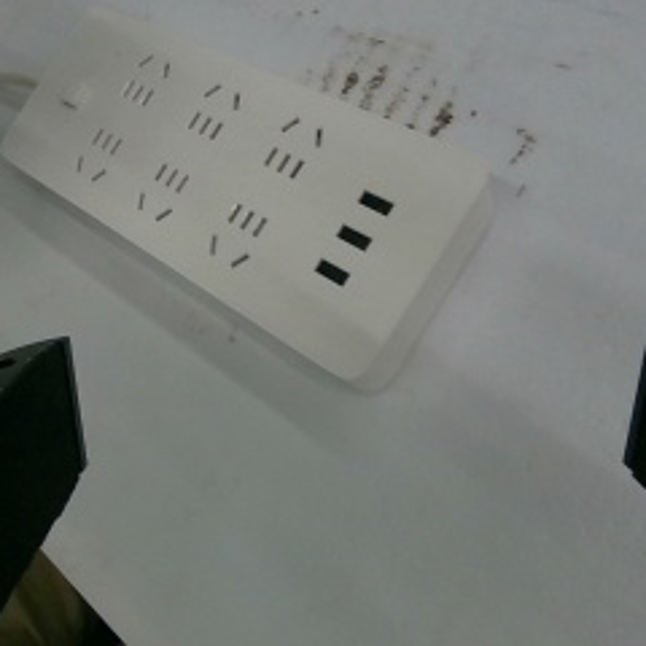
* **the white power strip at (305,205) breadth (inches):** 3.3
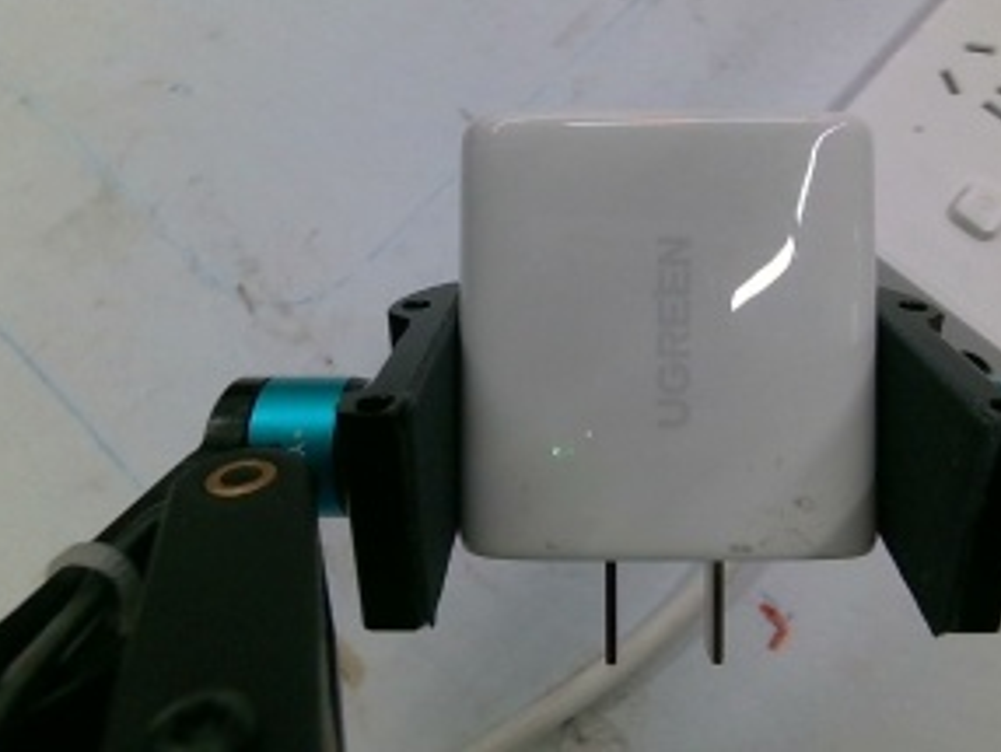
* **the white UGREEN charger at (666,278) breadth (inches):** 1.9
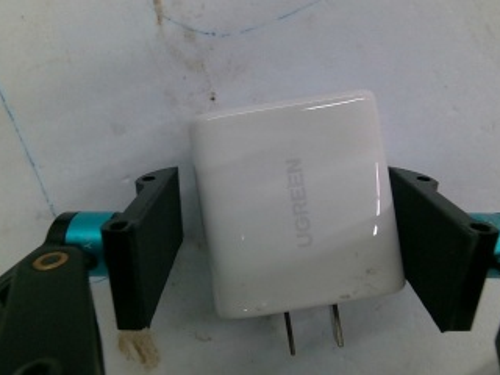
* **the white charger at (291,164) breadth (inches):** 1.7
